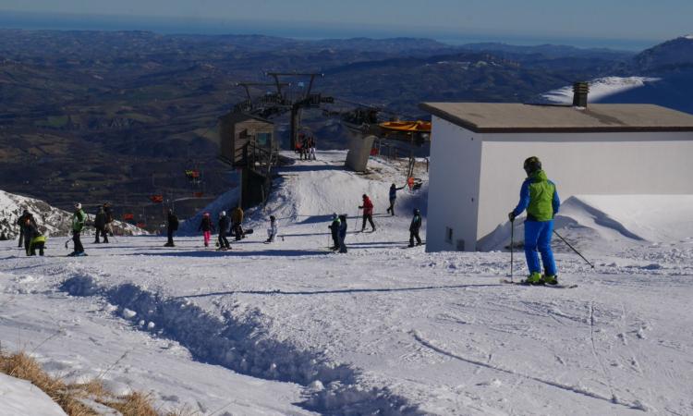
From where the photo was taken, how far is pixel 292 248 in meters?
22.4

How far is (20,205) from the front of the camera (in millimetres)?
34562

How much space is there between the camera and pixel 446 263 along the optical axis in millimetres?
13703

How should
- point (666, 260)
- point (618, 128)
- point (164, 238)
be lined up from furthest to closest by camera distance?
point (164, 238)
point (618, 128)
point (666, 260)

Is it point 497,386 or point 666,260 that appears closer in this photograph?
point 497,386

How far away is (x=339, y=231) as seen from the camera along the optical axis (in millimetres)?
19875

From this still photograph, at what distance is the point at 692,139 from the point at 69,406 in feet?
63.4

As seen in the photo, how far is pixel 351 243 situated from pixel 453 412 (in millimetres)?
19078

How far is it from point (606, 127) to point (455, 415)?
15.7 m

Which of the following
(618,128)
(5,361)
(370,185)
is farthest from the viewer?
(370,185)

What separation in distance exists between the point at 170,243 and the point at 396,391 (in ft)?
53.3

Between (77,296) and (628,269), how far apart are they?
8090 mm

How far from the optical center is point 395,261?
1480cm

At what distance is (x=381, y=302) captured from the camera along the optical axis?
33.8 ft

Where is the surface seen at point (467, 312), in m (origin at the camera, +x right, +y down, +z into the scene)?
(1.40, 1.21, 9.59)

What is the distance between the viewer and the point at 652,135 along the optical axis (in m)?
21.3

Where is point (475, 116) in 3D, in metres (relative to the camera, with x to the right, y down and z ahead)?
(3.28, -2.32, 21.09)

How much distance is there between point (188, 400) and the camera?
6852mm

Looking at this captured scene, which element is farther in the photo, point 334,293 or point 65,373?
point 334,293

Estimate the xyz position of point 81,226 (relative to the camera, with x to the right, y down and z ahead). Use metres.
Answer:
(-6.09, 0.41, 19.03)

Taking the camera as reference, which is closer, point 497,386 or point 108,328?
point 497,386

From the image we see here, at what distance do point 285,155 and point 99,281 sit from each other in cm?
2836

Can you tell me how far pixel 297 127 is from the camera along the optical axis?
44.0 meters
